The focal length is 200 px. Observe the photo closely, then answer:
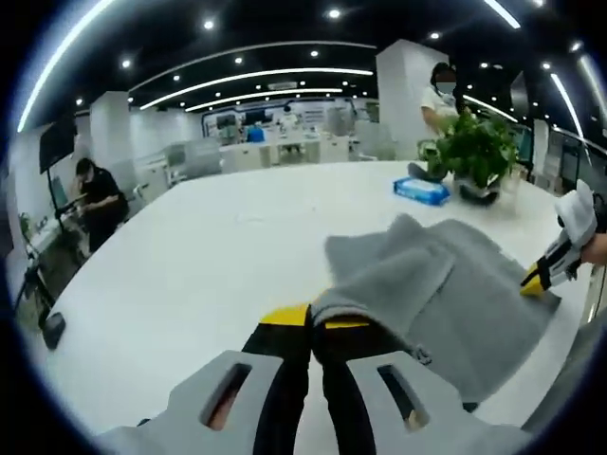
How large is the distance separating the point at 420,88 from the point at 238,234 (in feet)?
11.817

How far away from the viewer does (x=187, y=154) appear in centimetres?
194.5

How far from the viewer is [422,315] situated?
0.195 meters

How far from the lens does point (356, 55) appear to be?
134.74 inches

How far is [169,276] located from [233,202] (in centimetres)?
35.8

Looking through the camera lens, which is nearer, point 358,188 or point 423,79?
point 358,188

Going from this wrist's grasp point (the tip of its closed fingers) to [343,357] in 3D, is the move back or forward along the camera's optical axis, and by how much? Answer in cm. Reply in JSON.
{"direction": "back", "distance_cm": 6.1}

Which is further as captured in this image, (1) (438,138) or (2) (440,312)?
(1) (438,138)

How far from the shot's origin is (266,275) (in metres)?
0.303

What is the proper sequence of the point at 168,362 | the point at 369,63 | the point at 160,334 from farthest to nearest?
the point at 369,63, the point at 160,334, the point at 168,362

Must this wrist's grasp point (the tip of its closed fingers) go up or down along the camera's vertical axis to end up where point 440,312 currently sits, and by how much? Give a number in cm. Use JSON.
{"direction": "down", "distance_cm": 6.3}

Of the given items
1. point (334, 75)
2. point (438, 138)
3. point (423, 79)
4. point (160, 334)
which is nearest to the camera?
point (160, 334)

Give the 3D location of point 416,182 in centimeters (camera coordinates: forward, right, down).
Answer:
(58.6, 34.4, -12.4)

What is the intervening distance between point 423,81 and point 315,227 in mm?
3616

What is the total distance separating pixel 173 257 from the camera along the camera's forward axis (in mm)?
346

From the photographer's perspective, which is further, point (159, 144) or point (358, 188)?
point (159, 144)

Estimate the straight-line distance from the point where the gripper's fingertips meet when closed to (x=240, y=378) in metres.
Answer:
0.076

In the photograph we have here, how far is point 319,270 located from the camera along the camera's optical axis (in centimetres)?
30.8

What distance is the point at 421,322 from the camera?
18.7 cm

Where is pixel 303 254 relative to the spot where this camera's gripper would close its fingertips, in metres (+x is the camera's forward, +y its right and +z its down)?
(0.225, -0.012, 0.009)

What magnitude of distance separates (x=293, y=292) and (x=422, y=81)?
376.6cm

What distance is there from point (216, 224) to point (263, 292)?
0.286m

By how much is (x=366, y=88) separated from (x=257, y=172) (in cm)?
599.0

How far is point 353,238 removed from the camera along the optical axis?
0.379m

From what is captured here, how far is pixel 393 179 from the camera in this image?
0.753 metres

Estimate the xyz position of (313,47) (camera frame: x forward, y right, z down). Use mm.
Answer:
(3092, 43, -3647)

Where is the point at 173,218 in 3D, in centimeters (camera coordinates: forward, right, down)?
(52.9, -43.7, -0.6)
